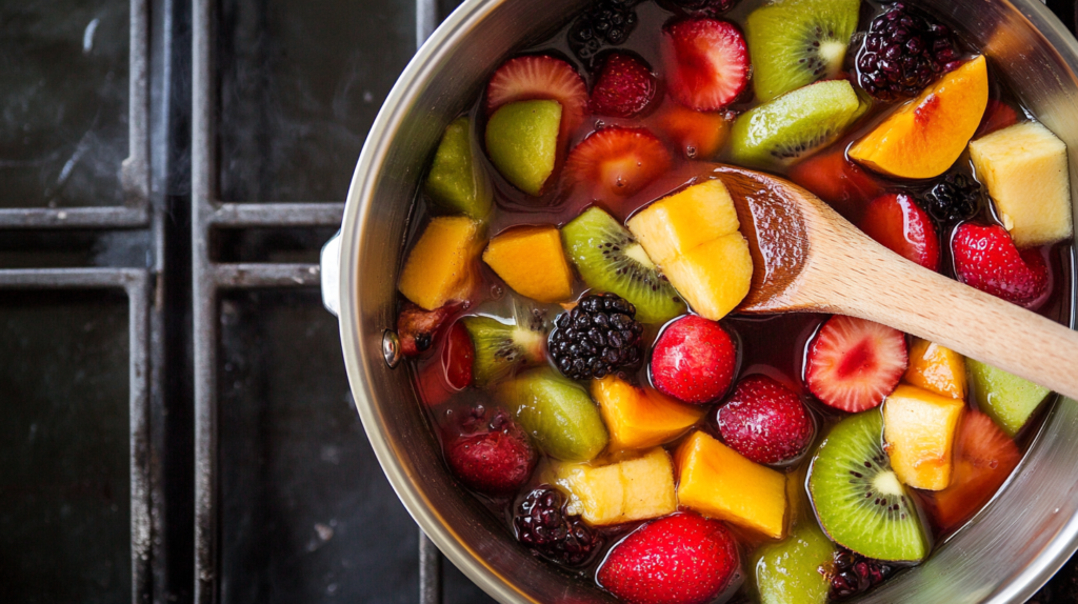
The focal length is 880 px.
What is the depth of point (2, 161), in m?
0.281
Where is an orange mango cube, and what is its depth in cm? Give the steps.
Position in the image: (640, 415)
Endpoints: (592, 398), (691, 426)
Span in the image = √((691 - 592)² + (426 - 398)²) = 103 px
Physical span ≈ 2.9 cm
Depth = focal length · physical span / span in the image = 880 · 2.9 / 103 = 24.8 cm
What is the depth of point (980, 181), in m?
0.248
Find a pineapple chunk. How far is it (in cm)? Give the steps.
Position in the image: (1026, 181)
Endpoints: (1003, 128), (1053, 241)
Span in the image = √((1053 - 1003)² + (241 - 128)²) = 124 px
Physical span ≈ 3.4 cm
Depth = focal length · physical span / span in the image = 880 · 3.4 / 124 = 24.1 cm
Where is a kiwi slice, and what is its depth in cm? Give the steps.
Position in the image: (864, 494)
Endpoints: (834, 427), (897, 561)
Span in the image = √((897 - 834)² + (561 - 427)²) = 148 px
Physical span ≈ 4.2 cm
Depth = focal length · physical span / span in the image = 880 · 4.2 / 148 = 25.0 cm
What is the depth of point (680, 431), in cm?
24.9
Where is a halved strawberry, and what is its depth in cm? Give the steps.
Position in the image: (975, 470)
Endpoints: (944, 529), (996, 425)
Span in the image = √((996 - 944)² + (529 - 425)²) = 116 px
Physical span ≈ 3.3 cm
Depth = focal length · physical span / span in the image = 880 · 3.3 / 116 = 25.0 cm
